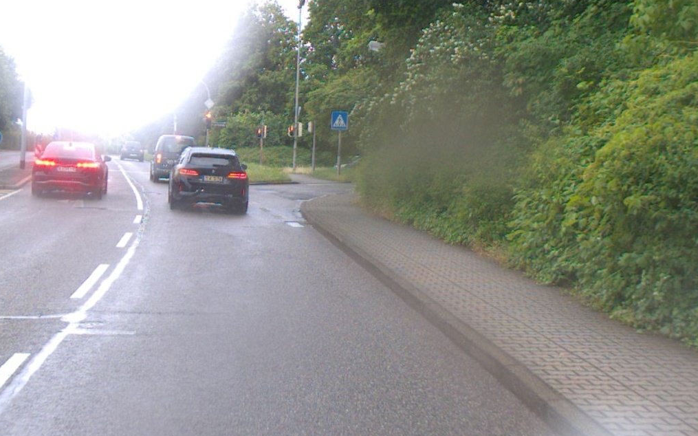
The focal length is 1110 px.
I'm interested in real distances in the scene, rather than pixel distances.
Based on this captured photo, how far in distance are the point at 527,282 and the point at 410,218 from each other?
382 inches

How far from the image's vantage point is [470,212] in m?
17.0

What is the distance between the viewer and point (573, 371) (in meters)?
7.38

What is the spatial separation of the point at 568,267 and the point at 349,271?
12.1 ft

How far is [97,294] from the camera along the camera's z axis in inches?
449

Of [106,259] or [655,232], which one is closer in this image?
[655,232]

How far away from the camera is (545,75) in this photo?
64.5 feet

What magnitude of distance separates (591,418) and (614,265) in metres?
4.39

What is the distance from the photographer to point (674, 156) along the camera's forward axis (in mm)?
9133

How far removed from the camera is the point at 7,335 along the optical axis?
894 centimetres

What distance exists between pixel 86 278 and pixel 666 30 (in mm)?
6917

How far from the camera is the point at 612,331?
9.18 meters

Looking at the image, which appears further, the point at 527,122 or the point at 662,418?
the point at 527,122

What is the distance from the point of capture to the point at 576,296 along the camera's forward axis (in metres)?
11.1

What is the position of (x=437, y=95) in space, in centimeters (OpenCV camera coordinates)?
(166, -220, 2102)

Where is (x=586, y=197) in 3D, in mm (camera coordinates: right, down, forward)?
(2483, -213, 11760)

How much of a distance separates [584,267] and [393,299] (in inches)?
78.2

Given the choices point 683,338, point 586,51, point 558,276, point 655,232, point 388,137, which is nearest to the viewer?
point 683,338

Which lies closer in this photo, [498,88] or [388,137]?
[498,88]

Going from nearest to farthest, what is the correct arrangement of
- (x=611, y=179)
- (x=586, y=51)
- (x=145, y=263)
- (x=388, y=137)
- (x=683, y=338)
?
1. (x=683, y=338)
2. (x=611, y=179)
3. (x=145, y=263)
4. (x=586, y=51)
5. (x=388, y=137)

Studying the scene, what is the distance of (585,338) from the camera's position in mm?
8692

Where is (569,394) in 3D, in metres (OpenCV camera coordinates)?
(1.32, 1.00, 6.79)

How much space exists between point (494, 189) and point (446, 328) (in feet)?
22.7
